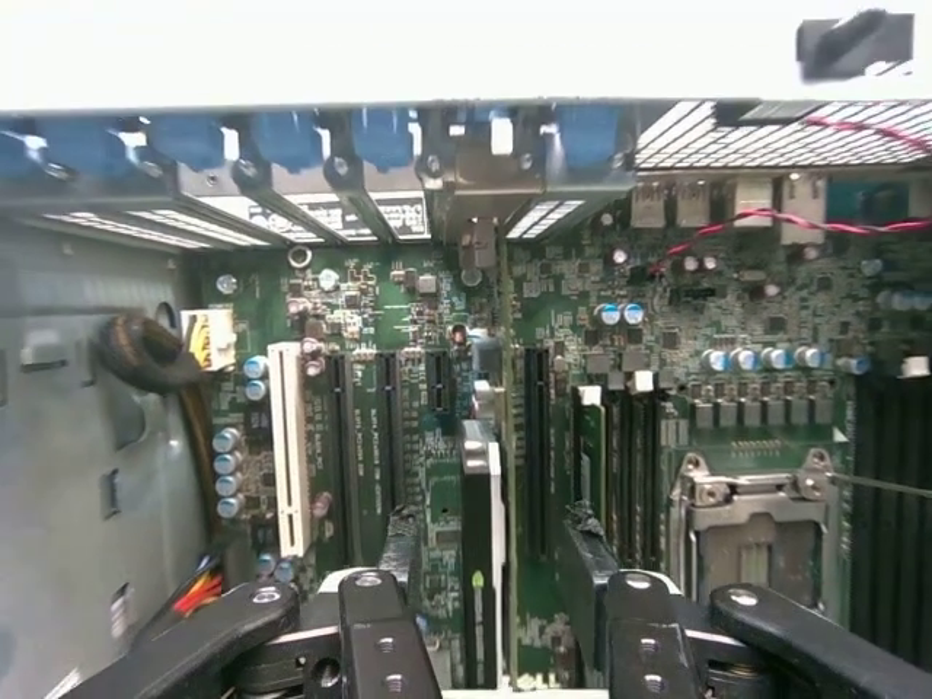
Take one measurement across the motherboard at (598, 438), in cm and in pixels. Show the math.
Physical size ≈ 27.0 cm
Edges: (222, 494), (852, 401)
Size in the image = √((852 − 222)² + (494 − 401)²) = 637 px
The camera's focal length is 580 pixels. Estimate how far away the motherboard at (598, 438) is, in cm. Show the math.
Depth = focal length × physical size ÷ size in the image = 580 × 27.0 ÷ 637 = 24.6 cm
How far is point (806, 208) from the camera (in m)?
0.210
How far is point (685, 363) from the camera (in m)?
0.242
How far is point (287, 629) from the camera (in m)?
0.090
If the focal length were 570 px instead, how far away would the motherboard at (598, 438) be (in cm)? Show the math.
Depth = focal length × physical size ÷ size in the image = 570 × 27.0 ÷ 637 = 24.2 cm
